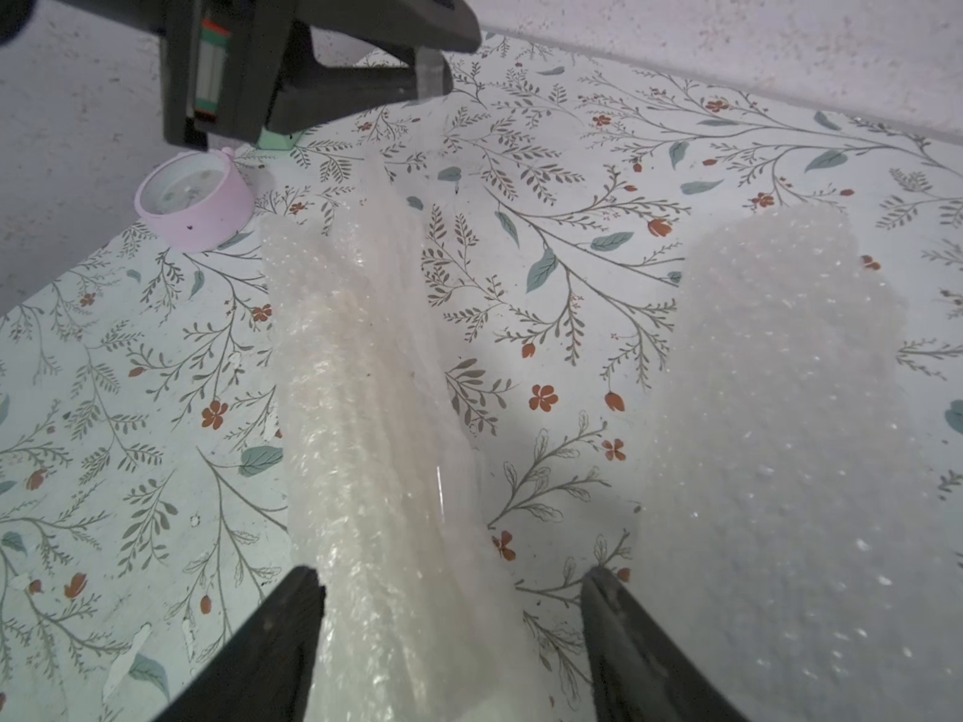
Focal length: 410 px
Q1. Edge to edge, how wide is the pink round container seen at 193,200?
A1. ~0.081 m

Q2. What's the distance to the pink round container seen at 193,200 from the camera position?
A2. ~0.348 m

